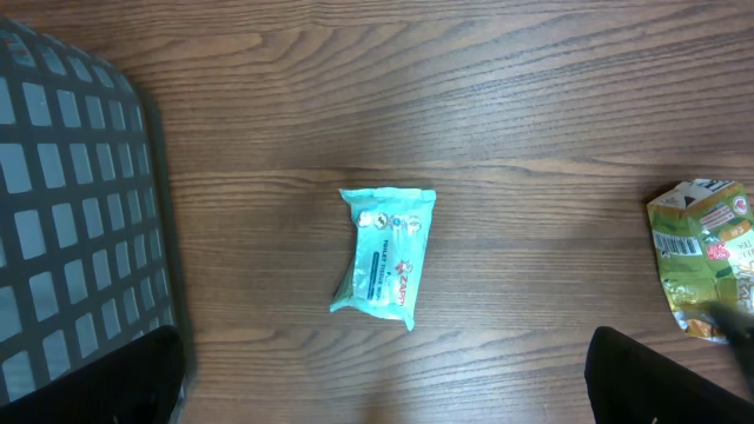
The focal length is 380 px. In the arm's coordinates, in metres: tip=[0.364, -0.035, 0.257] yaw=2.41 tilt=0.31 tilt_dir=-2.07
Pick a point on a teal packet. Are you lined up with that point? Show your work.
Teal packet: pixel (391, 211)
Spot straight below the gripper: (398, 206)
Offset right in the image ≈ -0.006 m
Offset up in the image ≈ -0.004 m
Image right, in the arm's axes = (cos(yaw), sin(yaw)) = (cos(2.41), sin(2.41)) = (-0.744, 0.668)
Image up, in the arm's axes = (-sin(yaw), cos(yaw)) = (-0.668, -0.744)
Move = offset right · image right + offset up · image up = -0.006 · (-0.744, 0.668) + (-0.004) · (-0.668, -0.744) = (0.007, -0.001) m
Target = tip + move = (0.364, -0.035) + (0.007, -0.001) = (0.371, -0.036) m
Length of the move = √(0.007² + (-0.001)²) = 0.007 m
Lined up (within 0.02 m)? 0.007 < 0.02, so yes
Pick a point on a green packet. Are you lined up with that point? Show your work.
Green packet: pixel (700, 213)
Spot straight below the gripper: (398, 206)
Offset right in the image ≈ 0.236 m
Offset up in the image ≈ 0.005 m
Image right, in the arm's axes = (cos(yaw), sin(yaw)) = (cos(2.41), sin(2.41)) = (-0.744, 0.668)
Image up, in the arm's axes = (-sin(yaw), cos(yaw)) = (-0.668, -0.744)
Move = offset right · image right + offset up · image up = 0.236 · (-0.744, 0.668) + 0.005 · (-0.668, -0.744) = (-0.179, 0.154) m
Target = tip + move = (0.364, -0.035) + (-0.179, 0.154) = (0.185, 0.119) m
Length of the move = √((-0.179)² + 0.154²) = 0.236 m
Lined up (within 0.02 m)? 0.236 ≥ 0.02, so no
